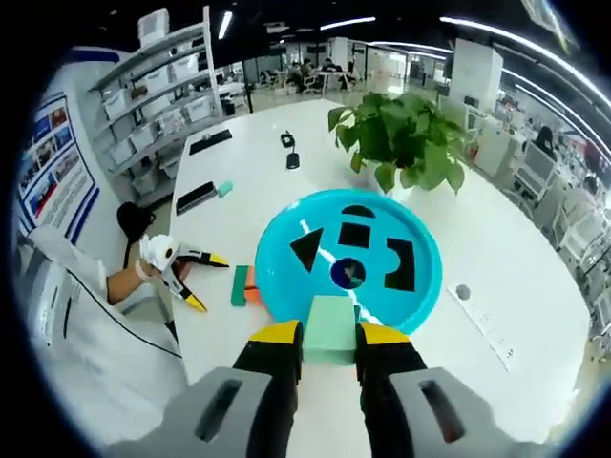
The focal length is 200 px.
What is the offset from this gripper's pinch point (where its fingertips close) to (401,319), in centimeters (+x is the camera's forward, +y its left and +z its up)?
(3.0, -5.9, -2.1)

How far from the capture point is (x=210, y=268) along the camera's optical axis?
41.9 centimetres

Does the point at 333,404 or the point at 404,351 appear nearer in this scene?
the point at 404,351

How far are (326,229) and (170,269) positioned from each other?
1.207ft

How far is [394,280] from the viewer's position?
0.620ft

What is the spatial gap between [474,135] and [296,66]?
16.708ft

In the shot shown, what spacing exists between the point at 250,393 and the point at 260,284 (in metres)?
0.141

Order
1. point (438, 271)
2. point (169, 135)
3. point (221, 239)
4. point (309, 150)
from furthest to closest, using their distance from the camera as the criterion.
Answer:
point (169, 135), point (309, 150), point (221, 239), point (438, 271)

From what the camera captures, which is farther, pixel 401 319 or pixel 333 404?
pixel 333 404

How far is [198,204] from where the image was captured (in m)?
0.575

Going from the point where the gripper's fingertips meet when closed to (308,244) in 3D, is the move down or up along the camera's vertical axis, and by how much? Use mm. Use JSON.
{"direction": "up", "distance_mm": 43}

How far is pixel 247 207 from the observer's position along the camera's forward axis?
55.2cm

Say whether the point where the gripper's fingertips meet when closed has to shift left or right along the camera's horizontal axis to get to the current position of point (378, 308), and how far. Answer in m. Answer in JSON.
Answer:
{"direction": "right", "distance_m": 0.041}

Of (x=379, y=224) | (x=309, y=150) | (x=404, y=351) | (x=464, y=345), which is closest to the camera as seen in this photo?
(x=404, y=351)

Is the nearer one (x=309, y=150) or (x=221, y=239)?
(x=221, y=239)

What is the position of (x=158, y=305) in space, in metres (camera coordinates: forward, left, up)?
(0.494, 0.569, -0.253)

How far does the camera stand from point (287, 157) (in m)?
0.702

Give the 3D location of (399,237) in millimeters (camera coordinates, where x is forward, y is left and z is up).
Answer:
(224, -91, -4)

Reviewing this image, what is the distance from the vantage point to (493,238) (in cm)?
44.3

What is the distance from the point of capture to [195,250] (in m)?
0.396

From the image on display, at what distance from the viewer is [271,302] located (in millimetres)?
170

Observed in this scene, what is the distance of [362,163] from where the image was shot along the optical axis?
1.696 ft

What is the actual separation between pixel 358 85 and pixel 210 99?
472.7cm

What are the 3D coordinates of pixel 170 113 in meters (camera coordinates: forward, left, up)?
(1.334, 1.558, 1.239)

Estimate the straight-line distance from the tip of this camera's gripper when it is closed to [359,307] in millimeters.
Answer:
52

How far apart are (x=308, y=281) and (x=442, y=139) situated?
0.391 m

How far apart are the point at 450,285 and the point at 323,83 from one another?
6.257 meters
